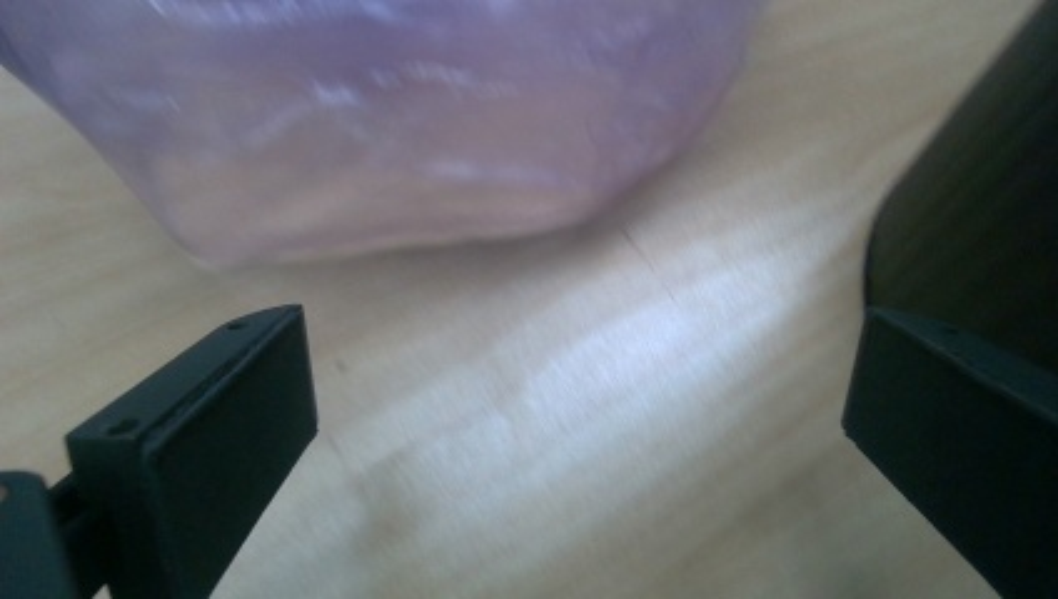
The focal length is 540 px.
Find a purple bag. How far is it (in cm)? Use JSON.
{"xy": [318, 128], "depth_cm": 17.9}
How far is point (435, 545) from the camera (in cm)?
12.1
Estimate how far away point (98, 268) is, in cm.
15.4
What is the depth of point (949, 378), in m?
0.07
